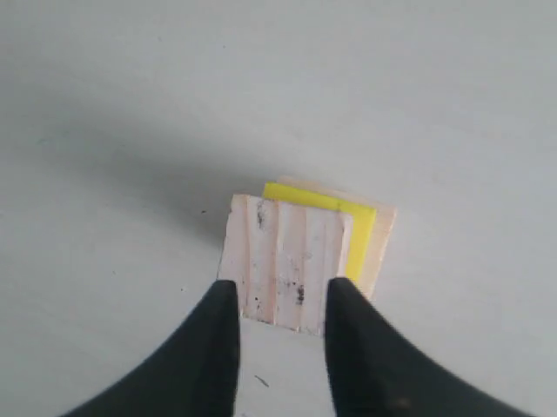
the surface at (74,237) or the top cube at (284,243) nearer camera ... The top cube at (284,243).
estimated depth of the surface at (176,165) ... 39.6cm.
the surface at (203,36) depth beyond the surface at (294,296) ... 22.6cm.
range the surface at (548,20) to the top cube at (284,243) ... 30.6cm.
